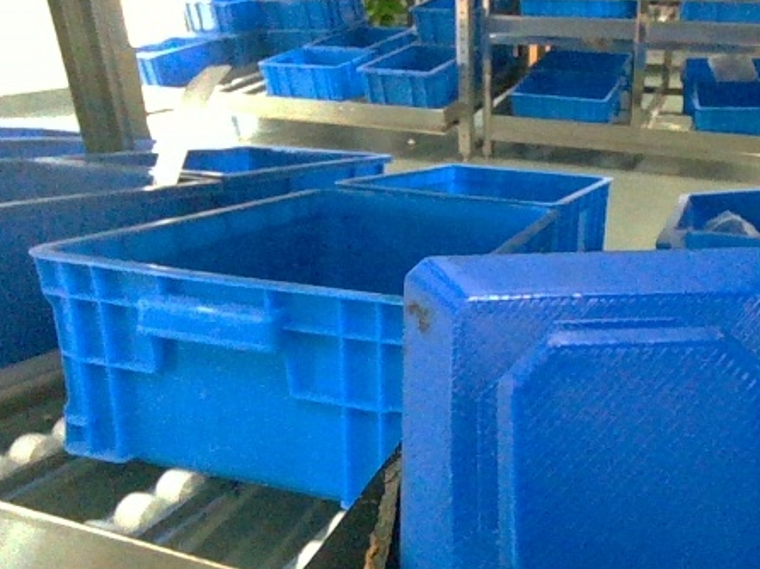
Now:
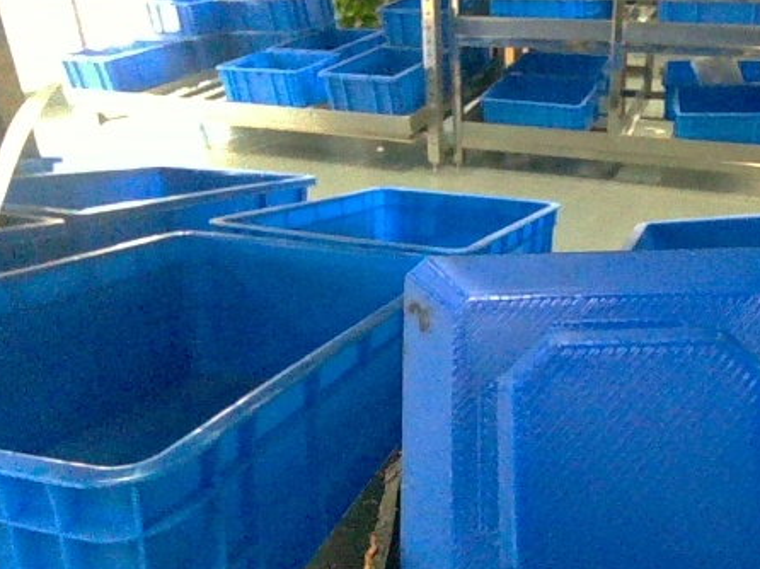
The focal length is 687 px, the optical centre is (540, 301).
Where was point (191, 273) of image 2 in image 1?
[327, 224]
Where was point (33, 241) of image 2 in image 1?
[199, 195]
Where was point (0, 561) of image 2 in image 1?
[324, 368]
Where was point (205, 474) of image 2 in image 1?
hidden
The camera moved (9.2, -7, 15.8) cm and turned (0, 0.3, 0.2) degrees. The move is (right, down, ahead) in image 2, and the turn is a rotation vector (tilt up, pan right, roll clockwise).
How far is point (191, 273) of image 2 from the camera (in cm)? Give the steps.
Match in image 1: (327, 224)
Lens distortion: small
With the camera's turn undone = (327, 224) rotated by (0, -0.3, -0.2) degrees = (323, 225)
Parallax in x = 323 − 191 = 132 px
Pixels from centre = 323 − 540 = -217 px
Depth = (focal length × move right − pixels from centre × move ahead) / parallax = (687 × 9.2 − (-217) × 15.8) / 132 = (6320.4 − (-3428.6)) / 132 = 9749 / 132 = 73.9 cm
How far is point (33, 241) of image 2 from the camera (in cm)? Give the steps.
Match in image 1: (199, 195)
Lens distortion: small
With the camera's turn undone = (199, 195) rotated by (0, -0.3, -0.2) degrees = (194, 196)
Parallax in x = 194 − 33 = 161 px
Pixels from centre = 194 − 540 = -346 px
Depth = (focal length × move right − pixels from centre × move ahead) / parallax = (687 × 9.2 − (-346) × 15.8) / 161 = (6320.4 − (-5466.8)) / 161 = 11787.2 / 161 = 73.2 cm
